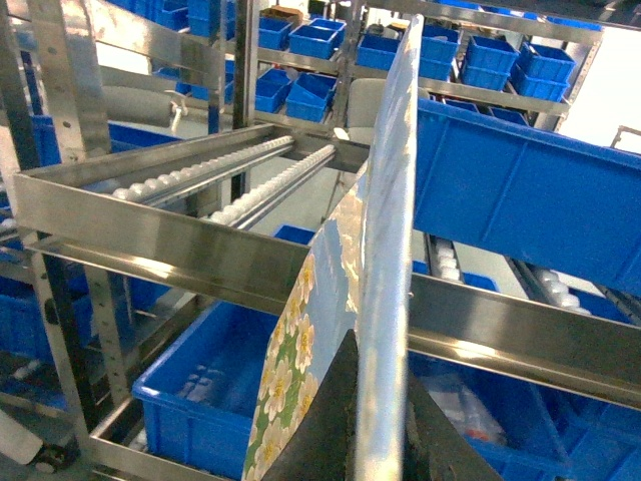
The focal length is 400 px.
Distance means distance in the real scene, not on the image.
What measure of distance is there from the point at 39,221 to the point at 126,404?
0.535 m

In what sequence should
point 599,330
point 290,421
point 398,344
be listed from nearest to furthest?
point 398,344, point 290,421, point 599,330

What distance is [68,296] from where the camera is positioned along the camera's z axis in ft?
2.422

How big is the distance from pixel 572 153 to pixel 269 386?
19.70 inches

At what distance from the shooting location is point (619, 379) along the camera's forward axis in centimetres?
46.7

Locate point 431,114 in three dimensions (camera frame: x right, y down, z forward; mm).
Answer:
(132, -176, 522)

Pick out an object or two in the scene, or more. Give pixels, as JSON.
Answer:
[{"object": "bag", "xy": [387, 200]}]

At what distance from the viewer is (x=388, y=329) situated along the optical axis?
0.256 ft

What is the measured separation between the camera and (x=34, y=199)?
503mm

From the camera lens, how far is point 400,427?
6.9 cm

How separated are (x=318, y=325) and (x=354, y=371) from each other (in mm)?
71

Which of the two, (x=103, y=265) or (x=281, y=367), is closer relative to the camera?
(x=281, y=367)

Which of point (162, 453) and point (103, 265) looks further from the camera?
point (162, 453)

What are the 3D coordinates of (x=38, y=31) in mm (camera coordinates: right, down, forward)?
(-383, -289, 529)

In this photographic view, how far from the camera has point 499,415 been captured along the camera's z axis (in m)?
1.026

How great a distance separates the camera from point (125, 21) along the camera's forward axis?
73.5 centimetres

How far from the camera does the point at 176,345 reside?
0.858 meters

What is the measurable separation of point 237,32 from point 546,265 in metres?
0.937
